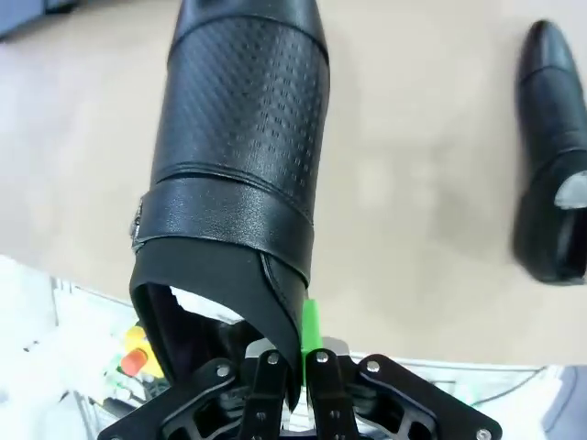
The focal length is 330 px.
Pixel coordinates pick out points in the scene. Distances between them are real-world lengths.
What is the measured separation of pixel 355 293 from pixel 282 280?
252 mm

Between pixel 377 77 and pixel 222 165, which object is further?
pixel 377 77

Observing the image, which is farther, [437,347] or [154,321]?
[437,347]

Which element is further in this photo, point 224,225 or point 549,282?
point 549,282

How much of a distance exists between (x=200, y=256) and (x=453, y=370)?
53.1 cm

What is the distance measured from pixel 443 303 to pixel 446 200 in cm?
11.3

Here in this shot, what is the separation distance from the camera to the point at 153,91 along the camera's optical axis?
0.338m

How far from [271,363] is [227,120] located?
82 millimetres

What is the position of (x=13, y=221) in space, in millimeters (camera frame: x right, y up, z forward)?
(-479, 9, 422)

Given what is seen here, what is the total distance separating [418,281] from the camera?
330mm

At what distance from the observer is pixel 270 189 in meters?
0.110

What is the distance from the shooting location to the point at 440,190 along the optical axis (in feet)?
1.013

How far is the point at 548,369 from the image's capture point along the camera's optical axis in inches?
17.52

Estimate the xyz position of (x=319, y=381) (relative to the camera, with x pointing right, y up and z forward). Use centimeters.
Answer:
(0.8, -4.6, 9.1)

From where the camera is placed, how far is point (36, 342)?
452mm

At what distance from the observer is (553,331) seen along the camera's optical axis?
0.310 m

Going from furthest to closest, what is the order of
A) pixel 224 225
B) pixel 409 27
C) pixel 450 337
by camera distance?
pixel 450 337
pixel 409 27
pixel 224 225

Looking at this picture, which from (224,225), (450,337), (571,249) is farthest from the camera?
(450,337)

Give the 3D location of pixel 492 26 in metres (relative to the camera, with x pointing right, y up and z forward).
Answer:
(0.212, 0.214, 0.263)

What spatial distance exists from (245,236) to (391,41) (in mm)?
288

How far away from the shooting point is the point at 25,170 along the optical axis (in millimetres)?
396

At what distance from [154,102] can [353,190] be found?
244mm

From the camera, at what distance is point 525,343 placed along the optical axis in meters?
0.320
